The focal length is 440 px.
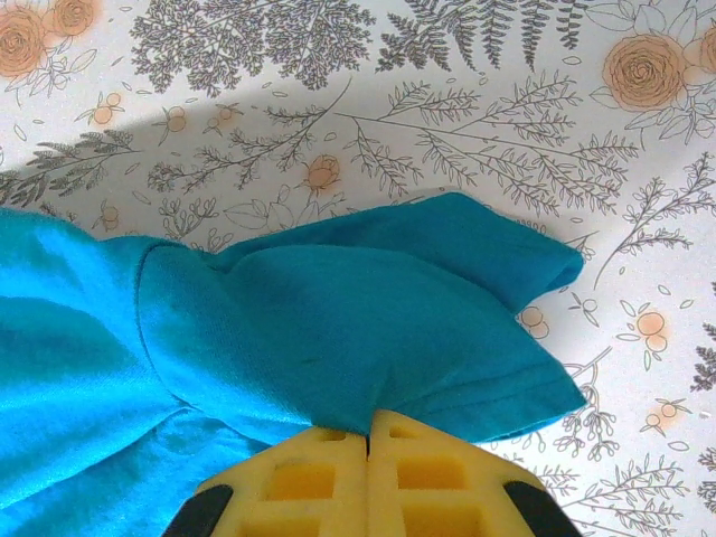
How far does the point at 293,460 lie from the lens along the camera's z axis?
0.071 metres

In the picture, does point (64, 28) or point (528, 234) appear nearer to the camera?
point (528, 234)

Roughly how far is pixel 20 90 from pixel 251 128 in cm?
15.1

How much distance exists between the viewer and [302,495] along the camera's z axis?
0.239 feet

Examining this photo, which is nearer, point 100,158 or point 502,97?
point 502,97

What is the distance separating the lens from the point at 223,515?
0.185 ft

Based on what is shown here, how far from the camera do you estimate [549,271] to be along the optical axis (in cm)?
20.7

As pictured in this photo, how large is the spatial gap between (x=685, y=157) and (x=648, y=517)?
180mm

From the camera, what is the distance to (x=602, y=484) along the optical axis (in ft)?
0.709

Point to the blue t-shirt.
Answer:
[336,324]

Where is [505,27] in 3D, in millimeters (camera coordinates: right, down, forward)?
(77, -129, 231)

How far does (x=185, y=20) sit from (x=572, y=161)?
0.764ft

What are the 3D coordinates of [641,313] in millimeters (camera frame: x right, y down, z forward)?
(141, 23, 217)

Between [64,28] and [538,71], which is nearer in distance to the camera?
[538,71]

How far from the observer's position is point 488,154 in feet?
0.754

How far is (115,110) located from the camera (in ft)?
0.843

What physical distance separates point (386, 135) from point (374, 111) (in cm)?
1.6

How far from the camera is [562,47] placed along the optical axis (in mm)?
227
